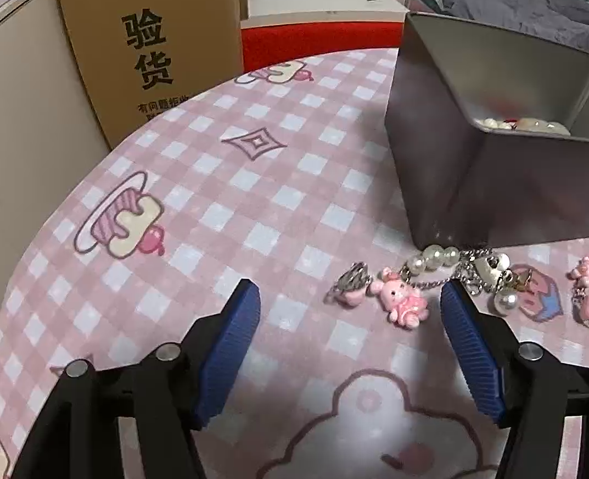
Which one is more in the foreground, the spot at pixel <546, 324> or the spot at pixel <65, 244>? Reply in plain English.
The spot at pixel <546, 324> is closer.
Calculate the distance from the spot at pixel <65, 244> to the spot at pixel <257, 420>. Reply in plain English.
About 4.8 in apart.
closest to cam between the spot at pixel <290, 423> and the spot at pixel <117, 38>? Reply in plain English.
The spot at pixel <290, 423> is closer.
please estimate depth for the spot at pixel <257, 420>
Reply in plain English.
About 4.1 in from the camera.
